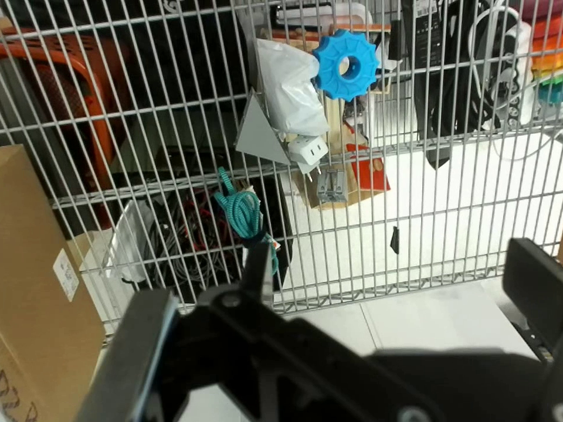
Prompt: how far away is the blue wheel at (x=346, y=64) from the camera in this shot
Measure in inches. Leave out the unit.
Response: 20.5

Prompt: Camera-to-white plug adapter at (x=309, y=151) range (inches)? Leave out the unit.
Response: 21.9

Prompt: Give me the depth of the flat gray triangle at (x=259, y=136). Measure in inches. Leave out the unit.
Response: 21.4

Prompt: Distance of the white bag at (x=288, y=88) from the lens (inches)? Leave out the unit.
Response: 19.8

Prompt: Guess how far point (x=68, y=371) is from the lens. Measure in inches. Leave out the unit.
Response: 23.4

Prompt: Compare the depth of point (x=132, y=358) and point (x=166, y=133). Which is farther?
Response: point (x=166, y=133)

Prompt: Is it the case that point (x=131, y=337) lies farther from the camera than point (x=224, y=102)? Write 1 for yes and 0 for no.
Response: 0

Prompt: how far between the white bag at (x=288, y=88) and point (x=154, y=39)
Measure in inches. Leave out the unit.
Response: 6.9

